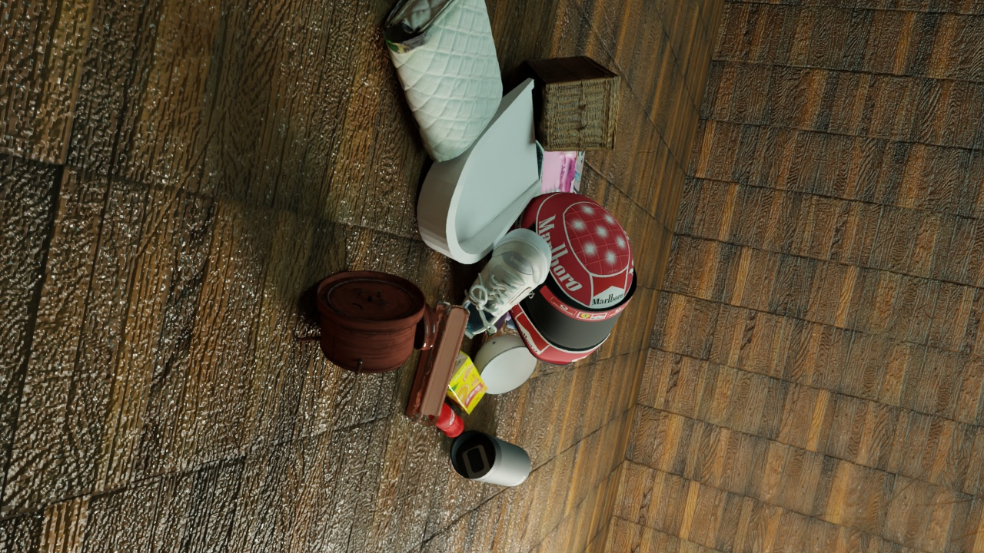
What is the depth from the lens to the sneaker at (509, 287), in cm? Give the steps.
Opposite edges: (464, 334), (550, 248)
Actual size across the view ≈ 18.2 cm
Size in pixels = √((550 − 464)² + (334 − 248)²) = 122 px
Focal length ≈ 710 px
Distance from the camera = focal length × actual size ÷ size in pixels = 710 × 18.2 ÷ 122 = 105.9 cm
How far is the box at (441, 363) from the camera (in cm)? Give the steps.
Opposite edges: (454, 304), (419, 422)
Actual size across the view ≈ 18.2 cm
Size in pixels = √((454 − 419)² + (422 − 304)²) = 123 px
Distance from the camera = focal length × actual size ÷ size in pixels = 710 × 18.2 ÷ 123 = 105.1 cm
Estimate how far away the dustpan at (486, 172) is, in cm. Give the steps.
Opposite edges: (533, 83), (416, 218)
Actual size across the view ≈ 25.5 cm
Size in pixels = √((533 − 416)² + (218 − 83)²) = 179 px
Distance from the camera = focal length × actual size ÷ size in pixels = 710 × 25.5 ÷ 179 = 101.1 cm
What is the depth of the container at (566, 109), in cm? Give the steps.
Opposite edges: (527, 76), (619, 76)
Actual size across the view ≈ 14.6 cm
Size in pixels = 619 − 527 = 92 px
Distance from the camera = focal length × actual size ÷ size in pixels = 710 × 14.6 ÷ 92 = 112.7 cm
